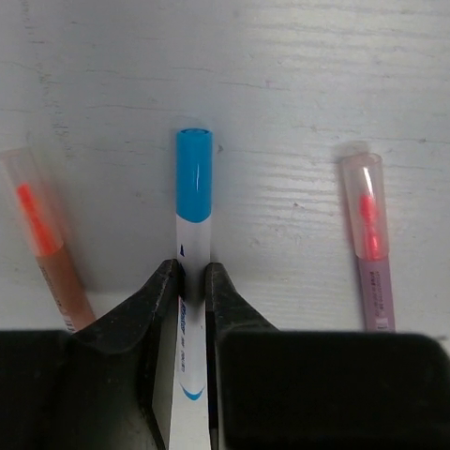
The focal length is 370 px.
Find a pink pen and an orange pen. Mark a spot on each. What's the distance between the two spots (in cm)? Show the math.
Pink pen: at (361, 169), depth: about 12.9 cm
Orange pen: at (18, 164), depth: about 13.1 cm
Offset in the image plane: about 12.2 cm
Depth offset = 13.1 - 12.9 = 0.2 cm
Distance = sqrt(offset in the image plane^2 + depth offset^2) = sqrt(12.2^2 + 0.2^2) = 12.2 cm
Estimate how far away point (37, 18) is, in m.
0.112
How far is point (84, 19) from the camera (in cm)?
11.2
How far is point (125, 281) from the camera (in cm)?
15.5
